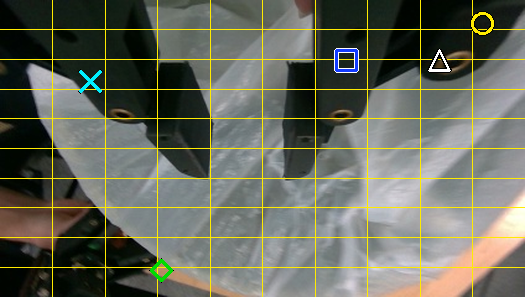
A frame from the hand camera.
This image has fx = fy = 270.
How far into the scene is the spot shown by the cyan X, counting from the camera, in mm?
Looks like 64 mm.
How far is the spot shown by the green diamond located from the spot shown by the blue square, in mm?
It comes to 498 mm.
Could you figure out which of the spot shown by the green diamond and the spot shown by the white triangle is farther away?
The spot shown by the green diamond is farther.
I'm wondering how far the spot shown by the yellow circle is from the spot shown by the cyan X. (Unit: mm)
Best guess: 87 mm.
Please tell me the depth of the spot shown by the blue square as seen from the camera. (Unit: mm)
58 mm or so.
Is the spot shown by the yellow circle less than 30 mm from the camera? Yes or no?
no
